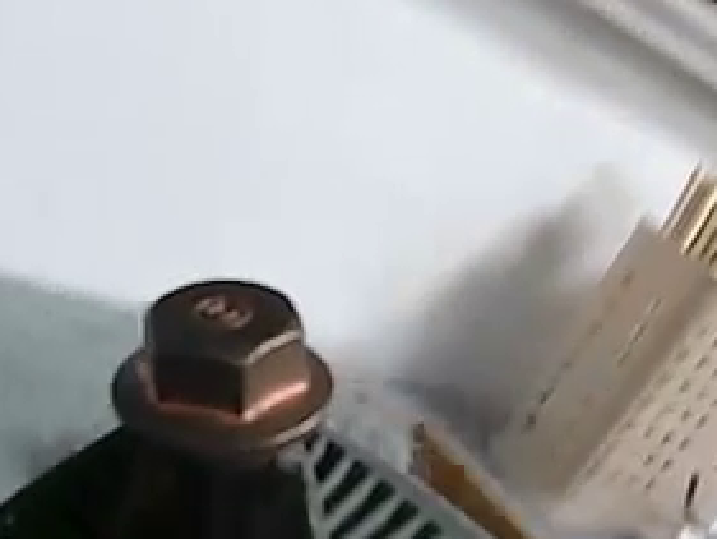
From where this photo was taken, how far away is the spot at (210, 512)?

119 mm.

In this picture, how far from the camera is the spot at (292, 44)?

531 mm.

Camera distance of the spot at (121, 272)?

548 mm.

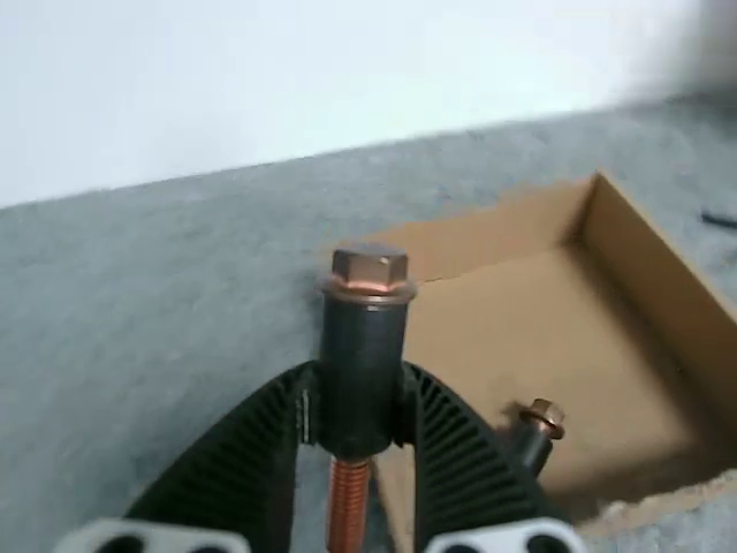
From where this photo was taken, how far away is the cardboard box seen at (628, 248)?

266 mm.

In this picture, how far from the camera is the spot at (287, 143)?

398 mm.

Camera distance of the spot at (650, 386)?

243 mm.

